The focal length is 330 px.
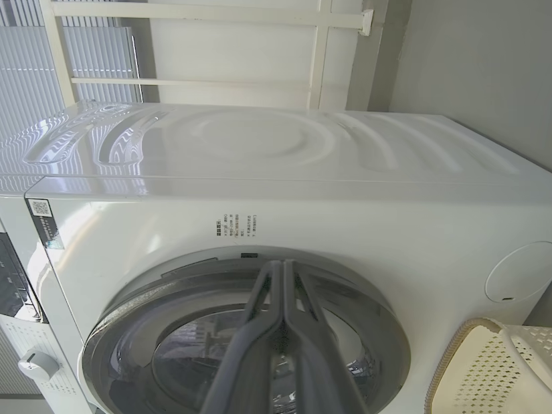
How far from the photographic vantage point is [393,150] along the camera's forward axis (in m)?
0.47

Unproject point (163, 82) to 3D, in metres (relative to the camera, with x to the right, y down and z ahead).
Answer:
(-0.345, -0.382, 1.009)

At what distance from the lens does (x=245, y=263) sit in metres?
0.36

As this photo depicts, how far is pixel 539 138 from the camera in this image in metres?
0.50

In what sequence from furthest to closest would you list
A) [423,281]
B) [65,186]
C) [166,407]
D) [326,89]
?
[326,89] > [166,407] > [423,281] > [65,186]

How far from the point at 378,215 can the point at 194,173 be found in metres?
0.22

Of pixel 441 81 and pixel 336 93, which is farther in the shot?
pixel 336 93

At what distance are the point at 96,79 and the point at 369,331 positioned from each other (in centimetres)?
100.2

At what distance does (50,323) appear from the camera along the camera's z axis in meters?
0.42

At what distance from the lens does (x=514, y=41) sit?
0.55m

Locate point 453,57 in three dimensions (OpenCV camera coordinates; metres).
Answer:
(0.389, -0.326, 0.719)

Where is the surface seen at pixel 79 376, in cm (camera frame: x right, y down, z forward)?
(-29.4, 25.3, 46.9)

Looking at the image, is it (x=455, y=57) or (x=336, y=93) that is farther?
(x=336, y=93)

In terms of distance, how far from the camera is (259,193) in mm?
361

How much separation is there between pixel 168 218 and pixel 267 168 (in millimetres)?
135

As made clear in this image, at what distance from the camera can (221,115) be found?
1.894 ft

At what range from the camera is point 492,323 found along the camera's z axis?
0.41 m

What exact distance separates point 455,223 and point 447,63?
523 mm

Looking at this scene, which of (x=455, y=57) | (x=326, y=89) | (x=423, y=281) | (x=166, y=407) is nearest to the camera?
(x=423, y=281)

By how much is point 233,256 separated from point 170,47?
0.84 meters

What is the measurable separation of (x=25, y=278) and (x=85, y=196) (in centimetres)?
14.7

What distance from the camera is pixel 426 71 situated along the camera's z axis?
0.82m

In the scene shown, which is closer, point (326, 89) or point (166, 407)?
point (166, 407)
